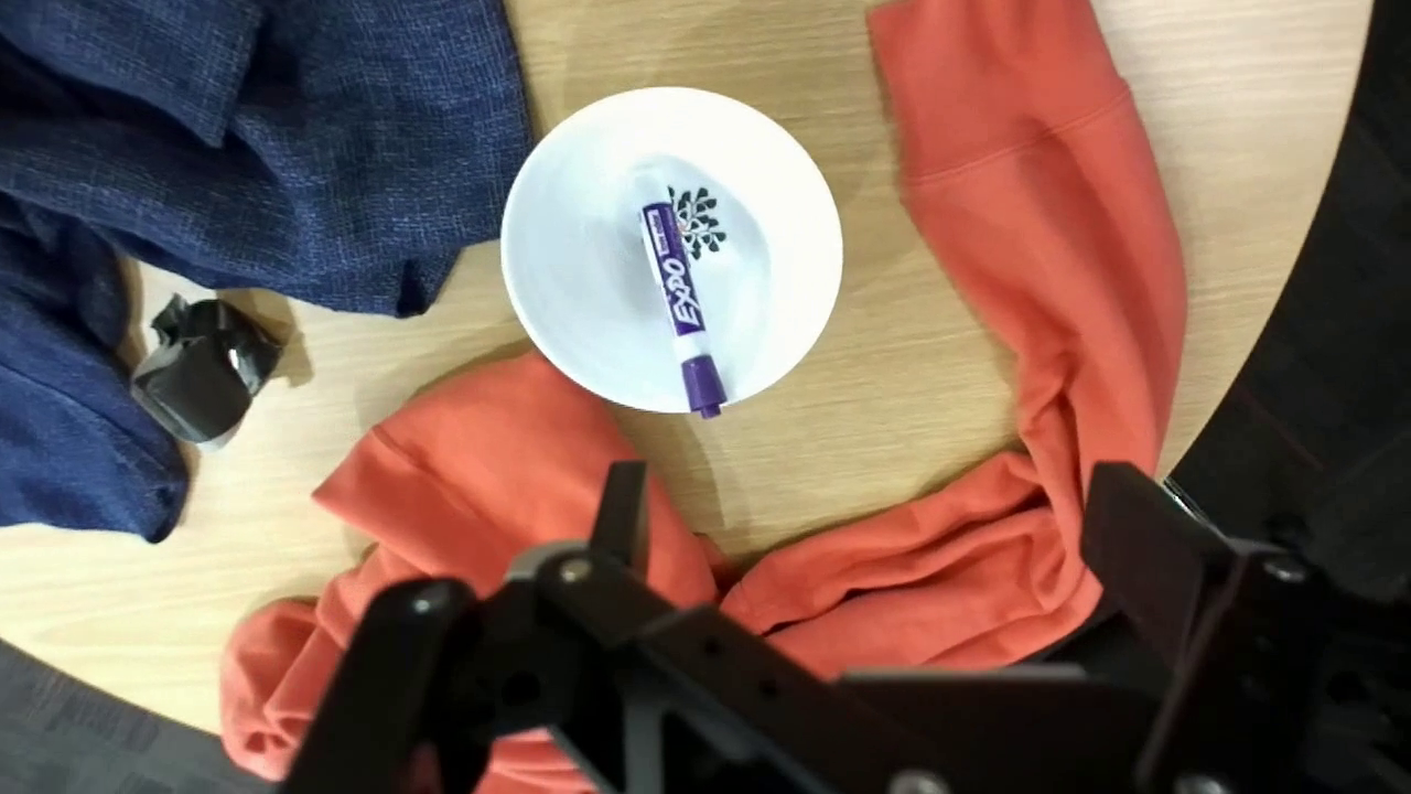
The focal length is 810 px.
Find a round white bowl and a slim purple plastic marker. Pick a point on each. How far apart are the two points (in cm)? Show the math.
Round white bowl: pixel (584, 254), depth ≈ 40.1 cm
Slim purple plastic marker: pixel (682, 302), depth ≈ 37.6 cm
Difference in the image plane ≈ 5.7 cm
Depth difference = 40.1 − 37.6 = 2.5 cm
Distance = √(difference in the image plane² + depth difference²) = √(5.7² + 2.5²) = 6.2 cm
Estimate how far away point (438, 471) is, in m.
0.444
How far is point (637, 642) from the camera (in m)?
0.092
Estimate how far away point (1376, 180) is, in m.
1.127
